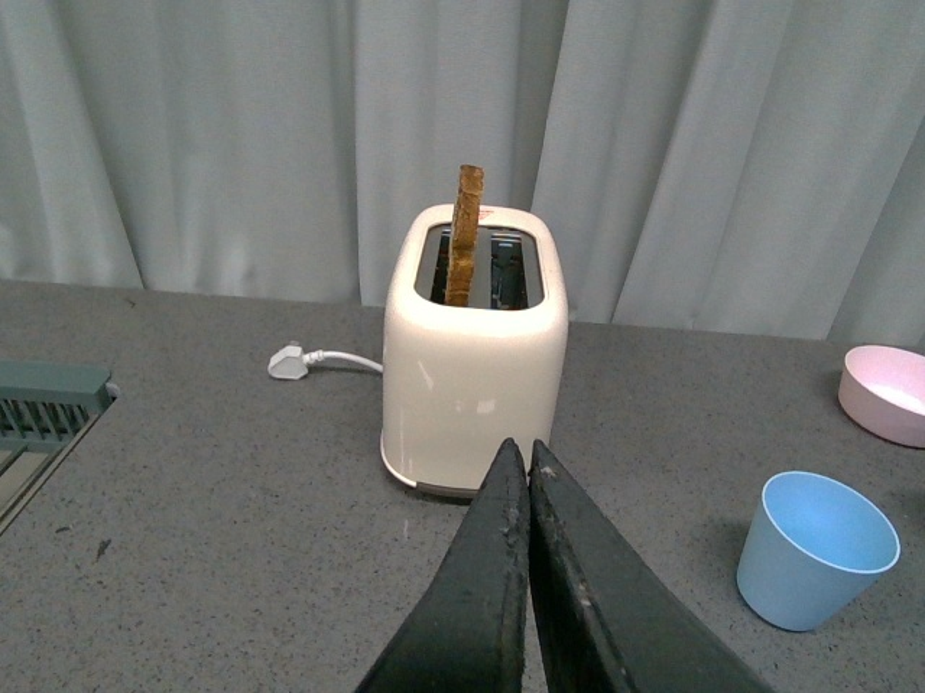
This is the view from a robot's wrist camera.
distance from camera to the cup at 843,545? I need it in cm. Return JSON.
Answer: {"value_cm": 37.4}
What is the longest dimension of the cup at 843,545? I need it in cm. Return JSON.
Answer: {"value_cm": 10.2}
